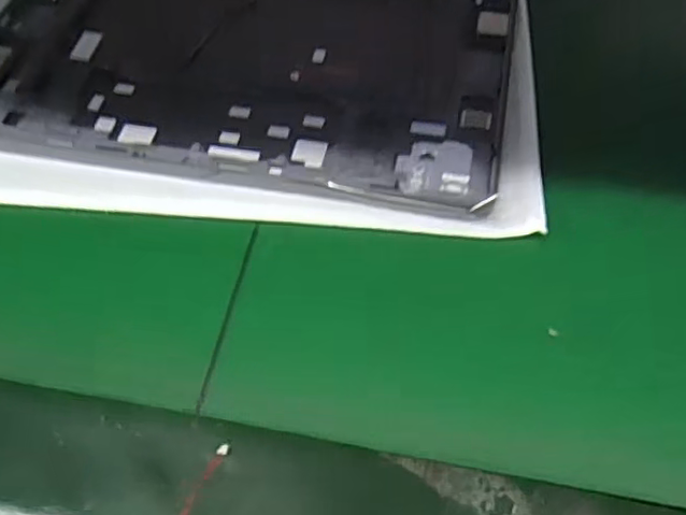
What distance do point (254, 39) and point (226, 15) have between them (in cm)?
2.5

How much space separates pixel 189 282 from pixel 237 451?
0.248 feet

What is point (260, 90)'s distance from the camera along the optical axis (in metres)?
0.306

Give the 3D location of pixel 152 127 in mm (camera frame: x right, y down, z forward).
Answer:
(-87, -58, 294)

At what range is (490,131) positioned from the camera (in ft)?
0.941

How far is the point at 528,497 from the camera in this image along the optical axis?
0.189 m

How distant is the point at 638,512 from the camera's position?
0.187 meters

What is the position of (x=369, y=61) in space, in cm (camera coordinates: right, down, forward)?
(1.2, -9.3, 31.6)

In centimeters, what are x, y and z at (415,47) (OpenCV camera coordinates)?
(3.5, -10.0, 32.0)

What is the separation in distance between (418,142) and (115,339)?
151mm

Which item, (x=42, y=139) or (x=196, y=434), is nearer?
(x=196, y=434)

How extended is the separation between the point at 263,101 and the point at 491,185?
11.1 cm

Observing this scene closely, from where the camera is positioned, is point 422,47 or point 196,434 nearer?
point 196,434

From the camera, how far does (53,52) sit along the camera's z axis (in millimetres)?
323

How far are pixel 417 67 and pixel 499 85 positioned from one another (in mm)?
39

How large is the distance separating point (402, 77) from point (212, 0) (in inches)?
4.52

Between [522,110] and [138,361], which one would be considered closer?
[138,361]

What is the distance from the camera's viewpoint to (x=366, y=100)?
0.300 m

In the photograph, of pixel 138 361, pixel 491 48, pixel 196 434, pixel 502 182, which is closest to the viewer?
pixel 196 434

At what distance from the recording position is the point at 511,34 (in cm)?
32.0

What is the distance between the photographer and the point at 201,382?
0.222 metres

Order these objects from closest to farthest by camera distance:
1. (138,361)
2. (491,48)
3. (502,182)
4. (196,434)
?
1. (196,434)
2. (138,361)
3. (502,182)
4. (491,48)

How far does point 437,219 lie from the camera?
26.3cm
